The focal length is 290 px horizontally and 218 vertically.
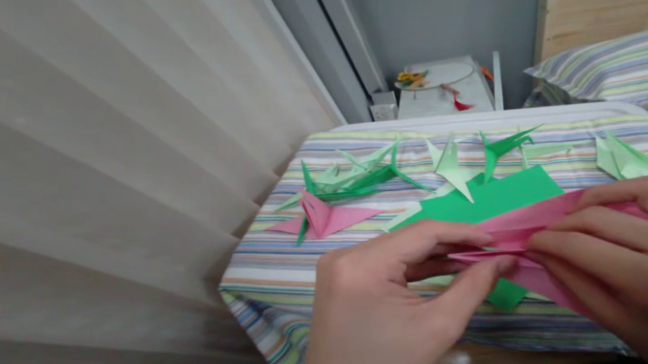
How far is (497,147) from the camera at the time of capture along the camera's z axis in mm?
297

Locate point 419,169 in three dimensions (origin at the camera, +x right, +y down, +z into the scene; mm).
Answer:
(109, -21, 342)

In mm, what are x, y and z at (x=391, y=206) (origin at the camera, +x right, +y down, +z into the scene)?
(68, 34, 312)

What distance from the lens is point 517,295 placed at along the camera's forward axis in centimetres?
16.9

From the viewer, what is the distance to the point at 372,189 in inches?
13.66

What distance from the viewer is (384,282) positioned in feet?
0.378

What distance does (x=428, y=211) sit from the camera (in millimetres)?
283

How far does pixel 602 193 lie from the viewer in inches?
4.14

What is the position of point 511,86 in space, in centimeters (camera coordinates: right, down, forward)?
(67.9, -50.1, 97.6)

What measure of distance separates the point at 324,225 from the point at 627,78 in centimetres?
67.2

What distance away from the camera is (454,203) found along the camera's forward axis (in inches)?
10.97

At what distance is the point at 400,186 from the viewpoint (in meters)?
0.331

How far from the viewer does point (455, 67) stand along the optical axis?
84.9cm
